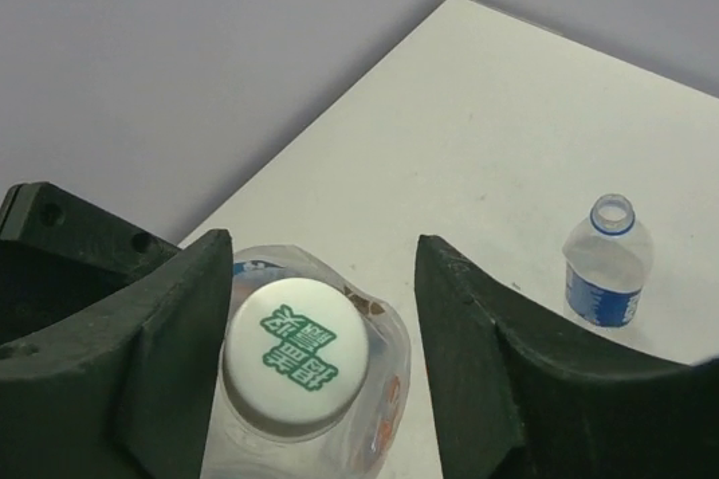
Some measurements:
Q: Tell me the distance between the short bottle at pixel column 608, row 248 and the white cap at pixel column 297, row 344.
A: 39.5 centimetres.
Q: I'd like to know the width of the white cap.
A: 2.9 centimetres.
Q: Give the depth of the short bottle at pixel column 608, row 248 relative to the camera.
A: 44.6 centimetres.
